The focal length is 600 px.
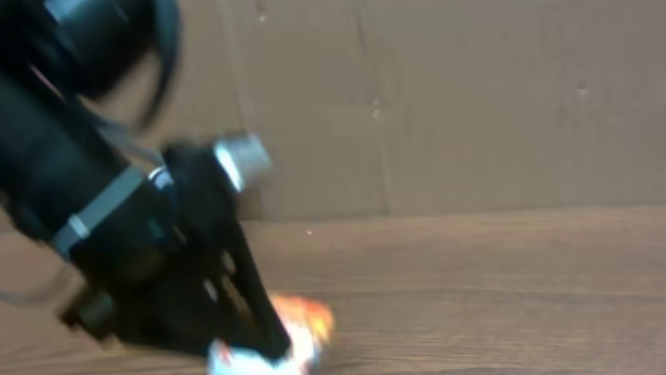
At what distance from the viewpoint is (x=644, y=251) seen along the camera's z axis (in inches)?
19.61

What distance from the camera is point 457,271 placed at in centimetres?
51.8

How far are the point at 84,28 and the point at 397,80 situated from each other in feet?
1.26

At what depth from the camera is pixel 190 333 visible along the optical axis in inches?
11.01

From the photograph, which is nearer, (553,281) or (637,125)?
(553,281)

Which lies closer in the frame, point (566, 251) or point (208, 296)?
point (208, 296)

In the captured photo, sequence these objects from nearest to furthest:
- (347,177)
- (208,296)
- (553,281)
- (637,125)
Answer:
(208,296)
(553,281)
(637,125)
(347,177)

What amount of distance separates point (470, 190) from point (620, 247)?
0.525 ft

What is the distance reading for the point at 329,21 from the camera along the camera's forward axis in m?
0.60

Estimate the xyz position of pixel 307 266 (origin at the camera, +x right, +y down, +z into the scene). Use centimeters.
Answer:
(-2.5, 7.7, 57.7)

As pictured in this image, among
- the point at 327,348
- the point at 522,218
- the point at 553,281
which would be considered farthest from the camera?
the point at 522,218

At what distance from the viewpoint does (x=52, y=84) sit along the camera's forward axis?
0.882 feet

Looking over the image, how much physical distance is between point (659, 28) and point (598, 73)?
57 mm

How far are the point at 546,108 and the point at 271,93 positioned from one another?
0.901 feet

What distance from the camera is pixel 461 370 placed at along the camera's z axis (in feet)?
1.29

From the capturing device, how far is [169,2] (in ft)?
0.95

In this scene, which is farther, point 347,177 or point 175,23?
point 347,177

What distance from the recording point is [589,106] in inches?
22.21

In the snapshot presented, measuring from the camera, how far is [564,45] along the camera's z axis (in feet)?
1.81

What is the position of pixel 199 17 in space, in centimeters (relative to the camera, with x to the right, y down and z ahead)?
(-14.0, -17.5, 64.0)

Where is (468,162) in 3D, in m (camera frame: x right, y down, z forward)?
(0.136, -0.024, 0.615)

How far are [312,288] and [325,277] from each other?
0.067 ft

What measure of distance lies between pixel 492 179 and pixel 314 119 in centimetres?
19.3
